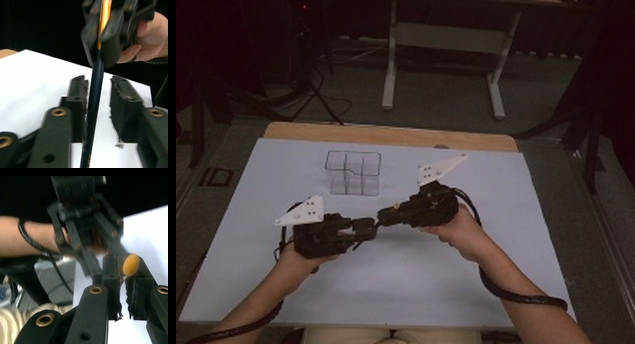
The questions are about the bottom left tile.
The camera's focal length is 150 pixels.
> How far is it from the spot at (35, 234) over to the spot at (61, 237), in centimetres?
My estimate is 16.8 cm.
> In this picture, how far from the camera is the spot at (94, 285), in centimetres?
Depth: 7.7 cm.
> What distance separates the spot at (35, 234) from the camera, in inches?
The spot at (35, 234) sits about 12.4 in away.
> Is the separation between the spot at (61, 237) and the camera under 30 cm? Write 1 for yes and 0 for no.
1
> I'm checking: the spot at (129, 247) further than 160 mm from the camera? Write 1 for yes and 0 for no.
1
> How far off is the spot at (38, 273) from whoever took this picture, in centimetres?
Its depth is about 160.7 cm.
